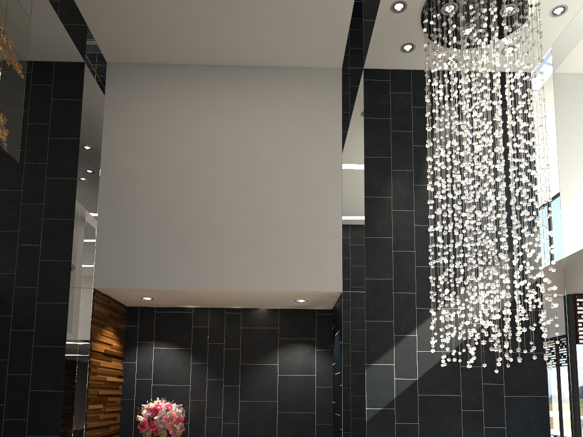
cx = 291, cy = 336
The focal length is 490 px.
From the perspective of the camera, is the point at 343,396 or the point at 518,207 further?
the point at 343,396

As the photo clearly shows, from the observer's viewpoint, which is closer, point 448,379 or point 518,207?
point 518,207

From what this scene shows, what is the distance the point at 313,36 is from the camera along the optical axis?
6.16 metres

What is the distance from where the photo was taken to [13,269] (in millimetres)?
6321

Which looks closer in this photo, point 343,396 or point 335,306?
point 343,396

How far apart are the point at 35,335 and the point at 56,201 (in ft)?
5.83

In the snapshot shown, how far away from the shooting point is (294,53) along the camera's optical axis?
6.47 metres

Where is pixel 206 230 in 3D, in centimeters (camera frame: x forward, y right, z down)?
(643, -111, -139)

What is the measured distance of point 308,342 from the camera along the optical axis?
298 inches

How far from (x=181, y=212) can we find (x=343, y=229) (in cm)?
213

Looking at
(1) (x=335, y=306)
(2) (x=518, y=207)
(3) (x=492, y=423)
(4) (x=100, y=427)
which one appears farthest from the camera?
(1) (x=335, y=306)

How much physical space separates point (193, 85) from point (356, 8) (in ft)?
7.66

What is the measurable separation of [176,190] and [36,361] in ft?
9.29

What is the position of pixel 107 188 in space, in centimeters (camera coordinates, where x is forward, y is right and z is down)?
(648, -242, -195)

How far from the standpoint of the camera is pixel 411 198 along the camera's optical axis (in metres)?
6.54

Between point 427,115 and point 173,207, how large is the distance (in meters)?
3.33

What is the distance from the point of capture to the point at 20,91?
17.5 ft

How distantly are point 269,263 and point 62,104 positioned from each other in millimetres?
3541

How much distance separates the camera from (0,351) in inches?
244

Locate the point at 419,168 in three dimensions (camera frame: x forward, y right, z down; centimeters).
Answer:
(660, 173, -226)

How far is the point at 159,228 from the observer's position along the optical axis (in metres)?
6.42

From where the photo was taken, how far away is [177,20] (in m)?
5.92

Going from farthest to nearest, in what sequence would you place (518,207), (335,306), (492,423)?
1. (335,306)
2. (492,423)
3. (518,207)
